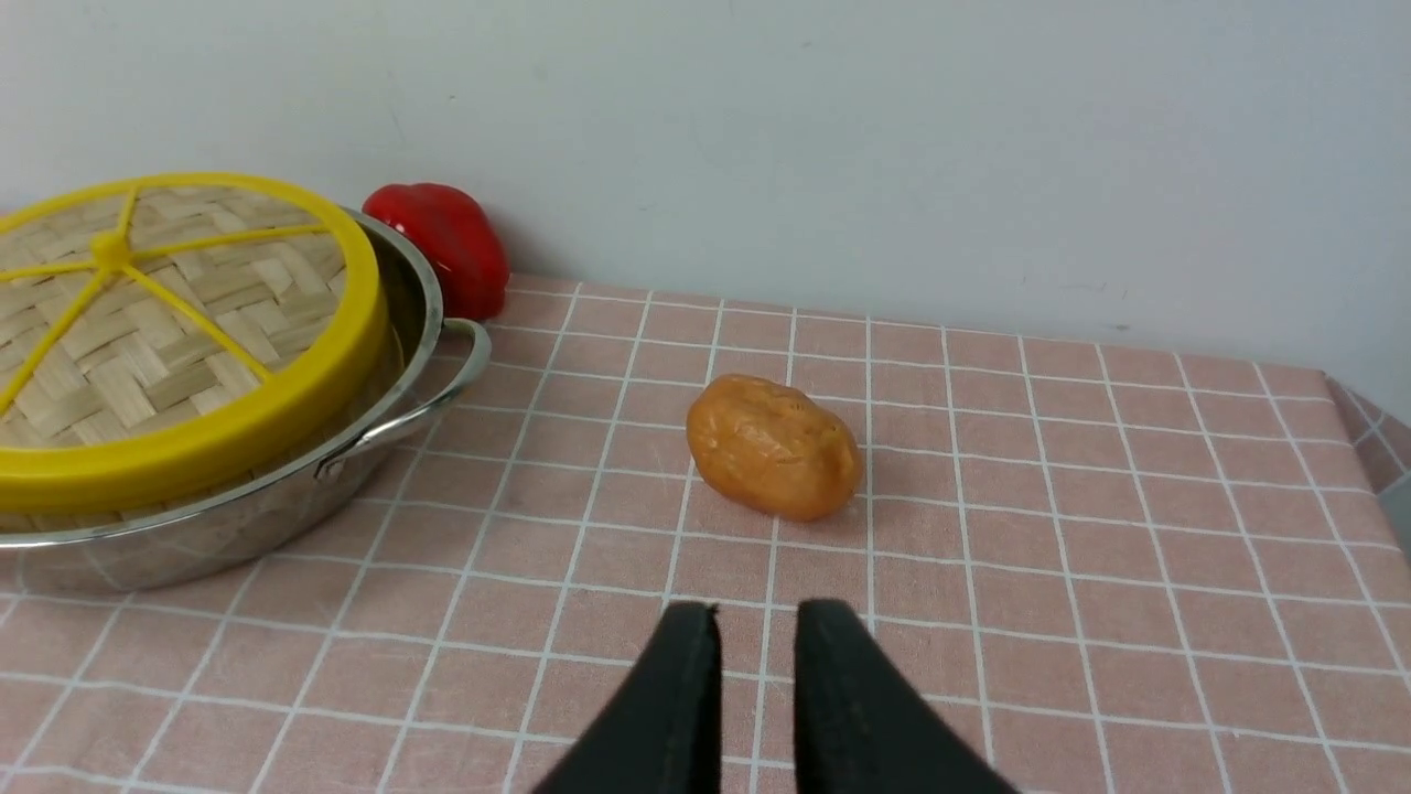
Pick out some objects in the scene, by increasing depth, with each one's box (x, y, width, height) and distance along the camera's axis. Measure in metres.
1. metal pot: [0, 210, 491, 383], 0.431 m
2. yellow woven basket: [0, 173, 390, 341], 0.454 m
3. red bell pepper: [363, 183, 146, 139], 0.598 m

